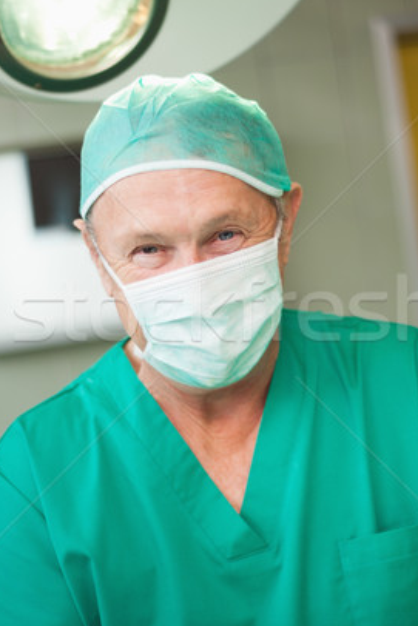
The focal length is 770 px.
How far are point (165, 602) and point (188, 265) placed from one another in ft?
1.24

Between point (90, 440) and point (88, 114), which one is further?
point (88, 114)

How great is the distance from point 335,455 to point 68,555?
339 millimetres

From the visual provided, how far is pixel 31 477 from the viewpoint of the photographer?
0.89 m

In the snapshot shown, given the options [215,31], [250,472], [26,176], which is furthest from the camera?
[26,176]

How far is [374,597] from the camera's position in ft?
2.89

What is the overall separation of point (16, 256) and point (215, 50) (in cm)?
108

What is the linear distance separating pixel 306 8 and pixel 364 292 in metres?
0.71

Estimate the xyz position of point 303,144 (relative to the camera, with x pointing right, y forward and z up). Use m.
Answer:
(0.23, 1.87, 0.41)

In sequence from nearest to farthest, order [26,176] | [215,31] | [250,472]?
[215,31]
[250,472]
[26,176]

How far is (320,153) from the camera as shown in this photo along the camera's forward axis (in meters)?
1.88

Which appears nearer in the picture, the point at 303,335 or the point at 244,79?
the point at 303,335

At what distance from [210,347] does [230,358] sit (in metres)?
0.03

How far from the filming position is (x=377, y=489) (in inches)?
36.3

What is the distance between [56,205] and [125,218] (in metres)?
0.97

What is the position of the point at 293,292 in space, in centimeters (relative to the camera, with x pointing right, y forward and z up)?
(21, 189, 5)

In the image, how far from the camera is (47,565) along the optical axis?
0.85 m

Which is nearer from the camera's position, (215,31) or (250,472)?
(215,31)

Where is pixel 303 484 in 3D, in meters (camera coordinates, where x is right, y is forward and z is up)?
(0.11, 0.91, -0.20)

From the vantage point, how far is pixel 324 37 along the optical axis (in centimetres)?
188

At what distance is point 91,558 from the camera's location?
851mm

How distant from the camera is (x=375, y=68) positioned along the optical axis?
183 cm

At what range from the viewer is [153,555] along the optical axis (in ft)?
2.88
